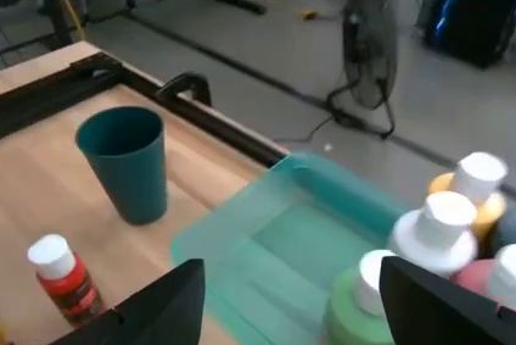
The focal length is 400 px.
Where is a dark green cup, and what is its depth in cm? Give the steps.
Position in the image: (121, 135)
Edge pixels: (106, 110), (166, 209)
Size in the image = √((166 − 106)² + (209 − 110)²) = 116 px
True size ≈ 11.9 cm
Depth = focal length × true size / size in the image = 400 × 11.9 / 116 = 41.0 cm
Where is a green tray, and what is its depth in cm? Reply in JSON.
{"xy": [293, 229], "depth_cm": 42.8}
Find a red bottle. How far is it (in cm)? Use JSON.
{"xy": [63, 274], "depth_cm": 29.1}
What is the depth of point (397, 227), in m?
0.255
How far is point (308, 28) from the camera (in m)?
2.826
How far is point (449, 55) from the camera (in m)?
2.587
